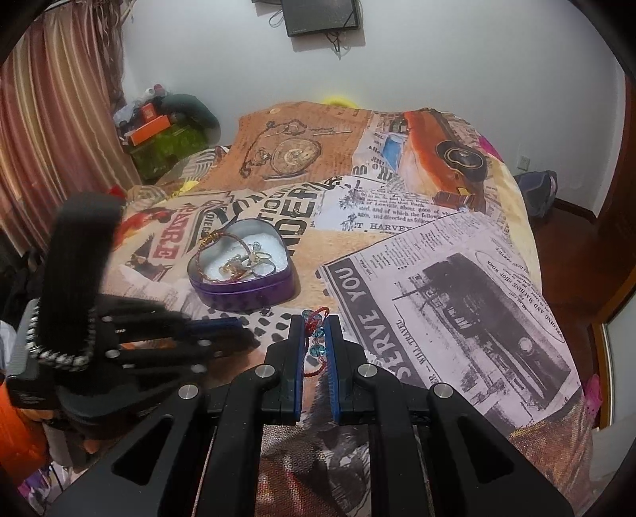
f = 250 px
Which one is farther, camera-wise: the spot at pixel <517, 301> or the spot at pixel <321, 225>?

The spot at pixel <321, 225>.

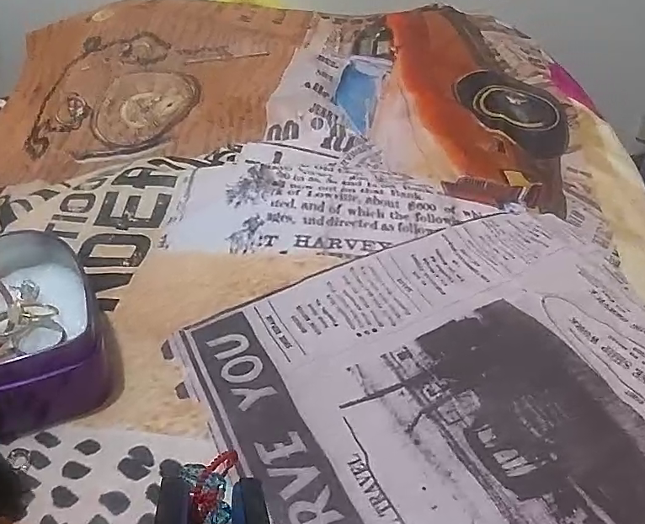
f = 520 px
Which one is farther, camera-wise: the spot at pixel <506, 216> or the spot at pixel <386, 358>?

The spot at pixel <506, 216>.

